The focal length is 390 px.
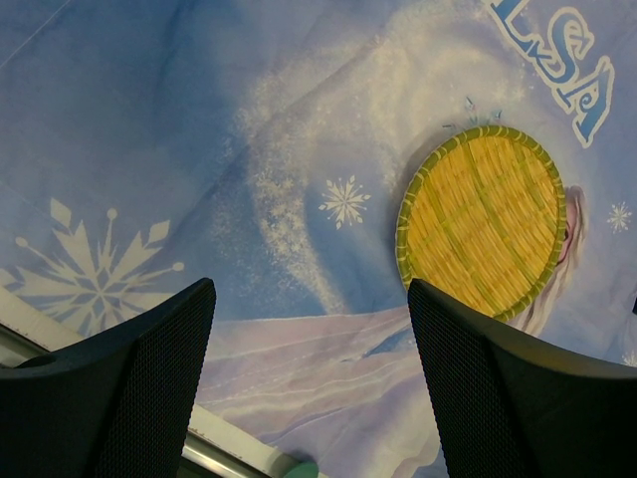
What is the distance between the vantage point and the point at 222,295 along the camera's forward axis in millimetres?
288

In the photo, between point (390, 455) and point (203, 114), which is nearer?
point (203, 114)

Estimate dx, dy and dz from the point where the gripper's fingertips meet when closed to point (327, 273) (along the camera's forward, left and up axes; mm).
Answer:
(162, -10, -7)

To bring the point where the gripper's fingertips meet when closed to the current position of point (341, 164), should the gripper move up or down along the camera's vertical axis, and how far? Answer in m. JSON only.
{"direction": "up", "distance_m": 0.077}

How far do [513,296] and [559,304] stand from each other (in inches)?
3.02

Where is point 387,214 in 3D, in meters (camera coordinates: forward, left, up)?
(0.321, -0.056, 0.022)

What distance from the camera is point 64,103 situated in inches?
9.37

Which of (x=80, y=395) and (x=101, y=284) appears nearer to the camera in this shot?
(x=80, y=395)

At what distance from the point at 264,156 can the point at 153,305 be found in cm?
13.0

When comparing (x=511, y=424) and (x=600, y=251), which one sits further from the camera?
(x=600, y=251)

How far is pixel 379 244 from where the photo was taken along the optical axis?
32.2cm

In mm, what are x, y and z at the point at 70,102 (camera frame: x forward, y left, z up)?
(239, 154, 86)

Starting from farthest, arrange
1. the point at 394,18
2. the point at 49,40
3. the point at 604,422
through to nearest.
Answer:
the point at 394,18
the point at 49,40
the point at 604,422

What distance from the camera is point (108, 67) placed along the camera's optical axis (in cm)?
24.3

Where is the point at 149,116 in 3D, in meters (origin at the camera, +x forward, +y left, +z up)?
(0.254, 0.111, 0.082)

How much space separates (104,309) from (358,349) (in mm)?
197

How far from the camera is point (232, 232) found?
0.926 ft

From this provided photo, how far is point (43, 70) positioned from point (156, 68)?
0.211 feet

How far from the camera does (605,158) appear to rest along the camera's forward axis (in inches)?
15.27

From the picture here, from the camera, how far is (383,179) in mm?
314

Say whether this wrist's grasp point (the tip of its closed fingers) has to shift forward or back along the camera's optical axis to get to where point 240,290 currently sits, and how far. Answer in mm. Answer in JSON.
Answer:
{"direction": "forward", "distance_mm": 142}

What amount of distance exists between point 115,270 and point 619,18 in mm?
493

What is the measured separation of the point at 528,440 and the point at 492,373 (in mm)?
15

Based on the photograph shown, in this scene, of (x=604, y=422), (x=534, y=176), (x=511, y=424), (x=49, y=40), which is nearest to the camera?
(x=604, y=422)

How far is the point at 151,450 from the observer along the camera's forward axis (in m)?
0.092

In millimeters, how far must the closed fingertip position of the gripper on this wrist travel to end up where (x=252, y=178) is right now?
152

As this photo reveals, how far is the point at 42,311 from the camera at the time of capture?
0.824 feet
